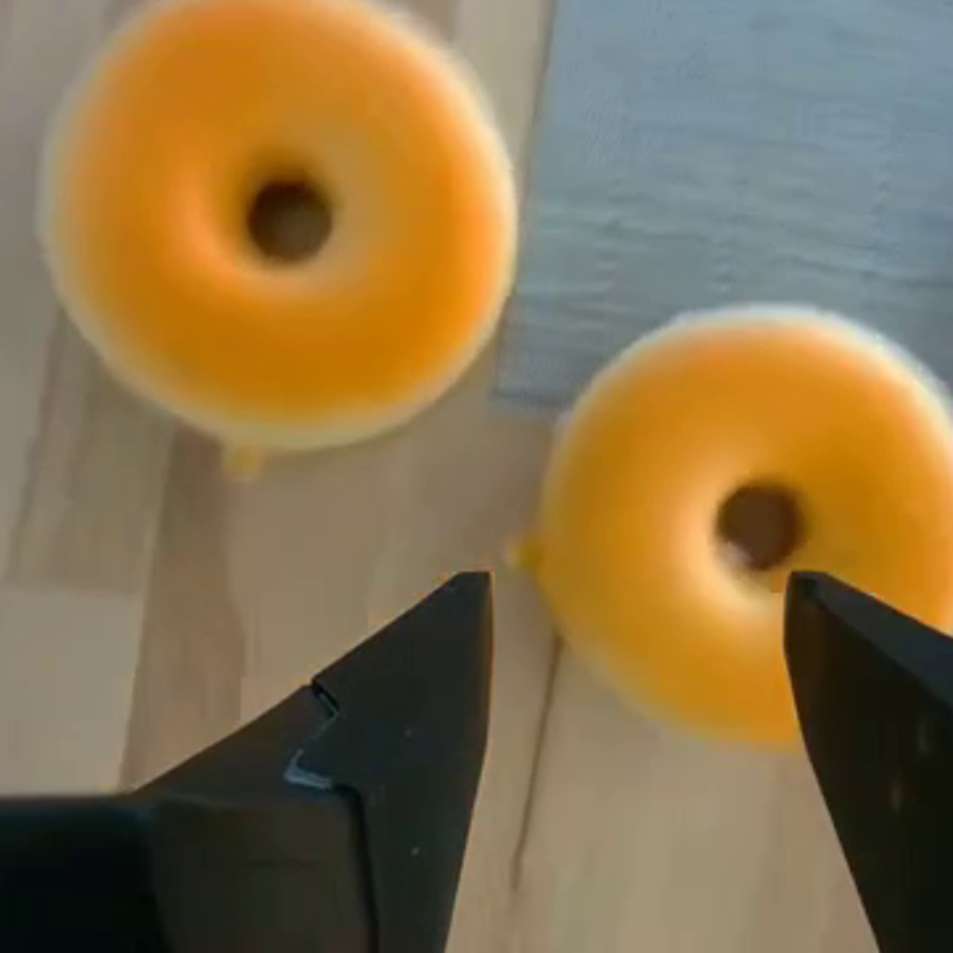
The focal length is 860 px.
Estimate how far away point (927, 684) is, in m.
0.073
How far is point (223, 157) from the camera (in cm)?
14.3
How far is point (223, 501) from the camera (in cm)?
16.9
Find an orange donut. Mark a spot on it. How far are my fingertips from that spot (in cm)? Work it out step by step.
Where the fingertips would meet: pixel (659, 623), depth ≈ 10.9 cm
Orange donut: pixel (247, 101), depth ≈ 14.1 cm
Ahead = object depth - fingertip depth = 14.1 - 10.9 = 3.2 cm
Right of the fingertips ≈ -6.5 cm
Down from the fingertips ≈ -8.0 cm
Distance = √(ahead² + right² + down²) = √(3.2² + (-6.5)² + (-8.0)²) = 10.8 cm
